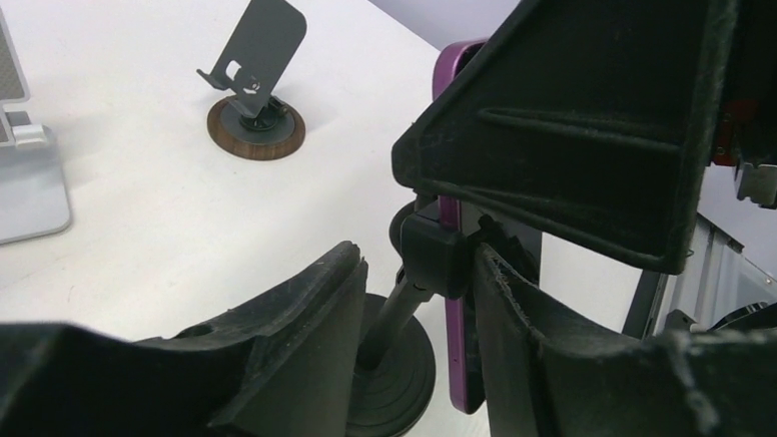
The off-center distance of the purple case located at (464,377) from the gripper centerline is 1.8 cm to the right.
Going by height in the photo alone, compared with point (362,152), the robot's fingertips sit lower.
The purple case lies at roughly 16.7 cm from the camera.
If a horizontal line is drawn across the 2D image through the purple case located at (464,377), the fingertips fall above it.
